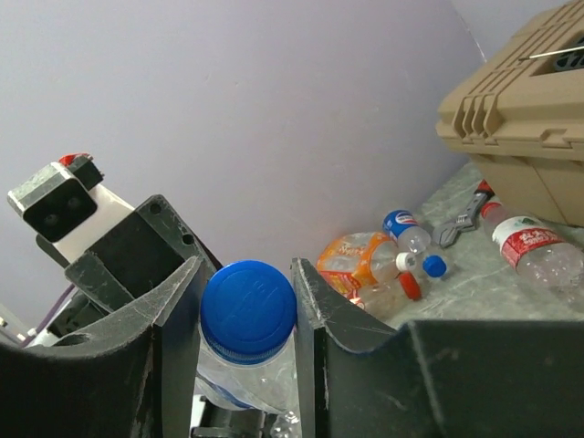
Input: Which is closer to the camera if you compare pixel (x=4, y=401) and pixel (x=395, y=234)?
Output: pixel (x=4, y=401)
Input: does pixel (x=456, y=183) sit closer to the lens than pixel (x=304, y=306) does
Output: Nope
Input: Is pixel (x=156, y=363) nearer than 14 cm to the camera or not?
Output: Yep
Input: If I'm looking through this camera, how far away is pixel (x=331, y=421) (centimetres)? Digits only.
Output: 6.7
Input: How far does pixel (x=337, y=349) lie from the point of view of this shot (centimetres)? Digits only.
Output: 6.5
